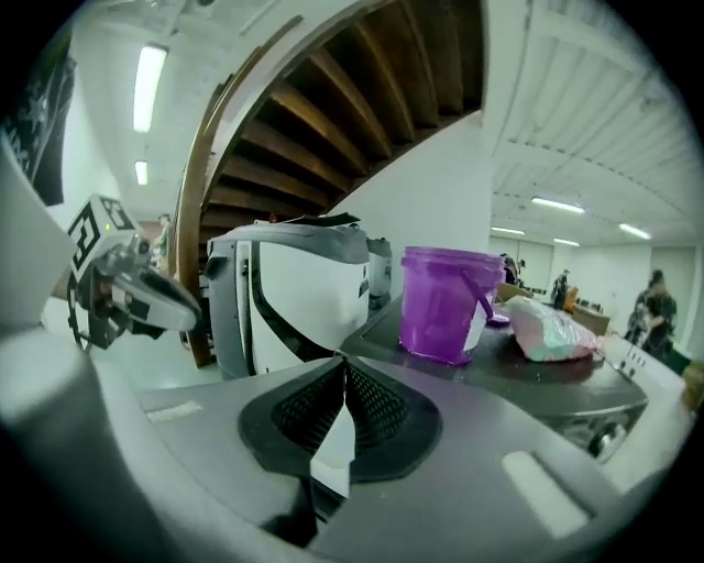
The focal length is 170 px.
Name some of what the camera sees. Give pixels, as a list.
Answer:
- pale detergent bag (554,327)

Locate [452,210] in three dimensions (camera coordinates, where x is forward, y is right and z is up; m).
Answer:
(1.311, 0.939, 0.602)

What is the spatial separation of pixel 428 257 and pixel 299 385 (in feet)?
0.684

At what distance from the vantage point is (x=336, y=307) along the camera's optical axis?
49.0 cm

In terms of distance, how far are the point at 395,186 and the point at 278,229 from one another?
139.8 cm

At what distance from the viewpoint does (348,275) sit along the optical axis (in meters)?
0.519

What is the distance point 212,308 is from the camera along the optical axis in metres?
0.590

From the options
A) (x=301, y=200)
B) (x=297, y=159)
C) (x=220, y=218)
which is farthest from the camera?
(x=301, y=200)

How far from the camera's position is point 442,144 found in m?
1.206

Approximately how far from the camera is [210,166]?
2.736ft

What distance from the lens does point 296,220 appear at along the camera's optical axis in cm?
58.5

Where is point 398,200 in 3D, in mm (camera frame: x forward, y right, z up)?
(1490, 479, 736)

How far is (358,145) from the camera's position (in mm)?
1260

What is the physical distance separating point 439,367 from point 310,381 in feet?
0.710

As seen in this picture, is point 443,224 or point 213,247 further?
point 443,224

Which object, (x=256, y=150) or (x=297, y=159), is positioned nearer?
(x=256, y=150)

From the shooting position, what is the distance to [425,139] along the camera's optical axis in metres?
1.253

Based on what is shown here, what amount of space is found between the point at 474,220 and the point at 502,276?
150.1 centimetres
